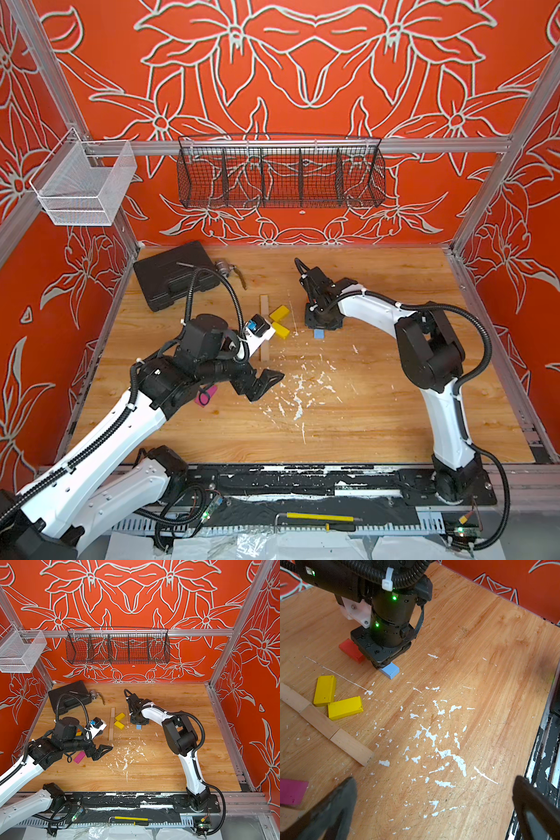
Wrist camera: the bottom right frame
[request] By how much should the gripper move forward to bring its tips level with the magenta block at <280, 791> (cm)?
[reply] 8.4 cm
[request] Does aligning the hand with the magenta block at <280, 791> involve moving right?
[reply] No
